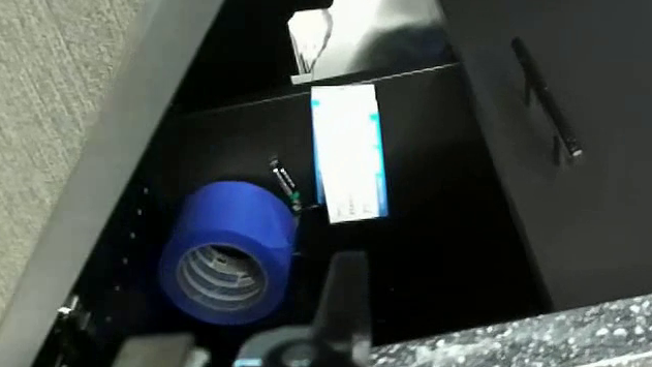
Guess how far point [195, 116] is from the lens. No need to be exact. 69 cm
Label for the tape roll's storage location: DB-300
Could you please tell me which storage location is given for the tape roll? The storage location given for the tape roll is DB-300.
How far into the scene is the white box at pixel [348, 155], counting from the camera? No need to be exact. 67 cm
How much distance separates the camera from point [346, 173]? No need to be exact. 68 cm
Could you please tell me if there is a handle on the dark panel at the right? Yes, there is a handle on the dark panel at the right.
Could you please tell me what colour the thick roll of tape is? The roll of tape is blue.
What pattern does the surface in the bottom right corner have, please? It has a speckled pattern of light and dark flecks.
